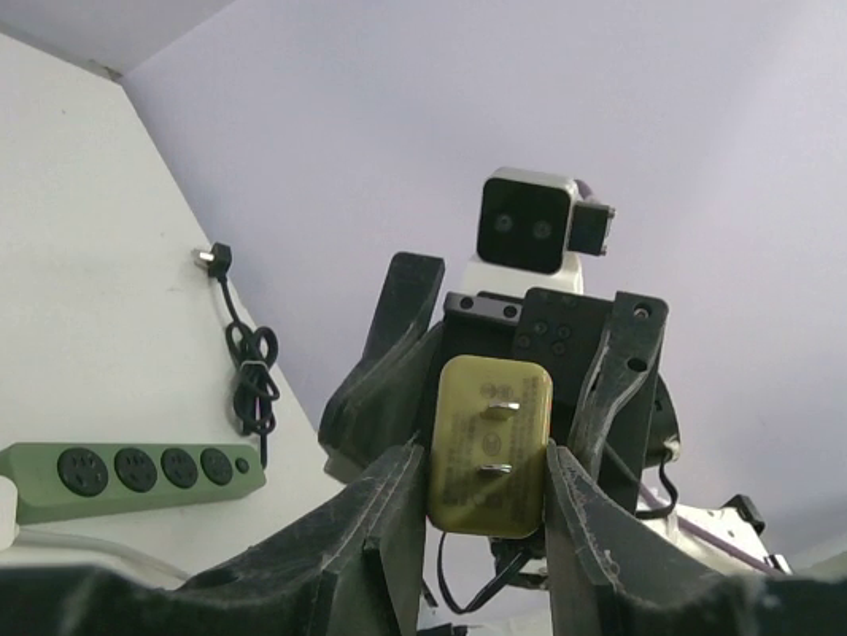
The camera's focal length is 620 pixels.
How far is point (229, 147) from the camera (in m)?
0.798
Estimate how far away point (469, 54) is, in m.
0.758
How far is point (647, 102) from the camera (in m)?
0.771
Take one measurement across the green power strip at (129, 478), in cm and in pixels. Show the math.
True size: about 5.0 cm
Opposite edges: (129, 444), (129, 511)
Apparent size = 511 - 444 = 67 px
